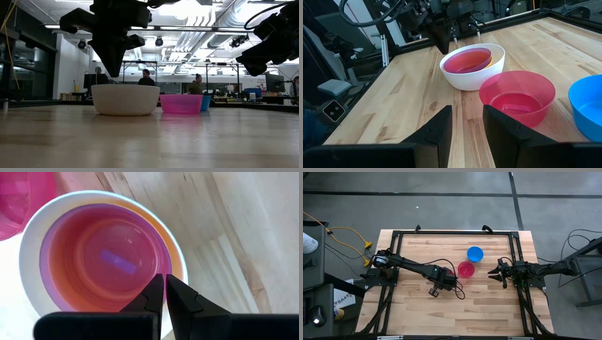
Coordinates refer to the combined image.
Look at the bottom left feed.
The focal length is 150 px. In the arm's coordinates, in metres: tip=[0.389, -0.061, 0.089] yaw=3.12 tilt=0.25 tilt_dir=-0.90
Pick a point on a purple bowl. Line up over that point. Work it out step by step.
Purple bowl: at (105, 258)
Going straight down, the gripper lands at: (170, 261)
Gap right in the image ~ -0.073 m
Gap up in the image ~ 0.008 m
Image right, in the arm's axes = (cos(yaw), sin(yaw)) = (cos(3.12), sin(3.12)) = (-1.000, 0.022)
Image up, in the arm's axes = (-sin(yaw), cos(yaw)) = (-0.022, -1.000)
Move = gap right * image right + gap up * image up = -0.073 * (-1.000, 0.022) + 0.008 * (-0.022, -1.000) = (0.073, -0.010) m
Goal = tip + move = (0.389, -0.061) + (0.073, -0.010) = (0.462, -0.071) m
Length of the move = sqrt(0.073**2 + (-0.010)**2) = 0.074 m
Lined up already (within 0.02 m)? 0.074 >= 0.02, so no
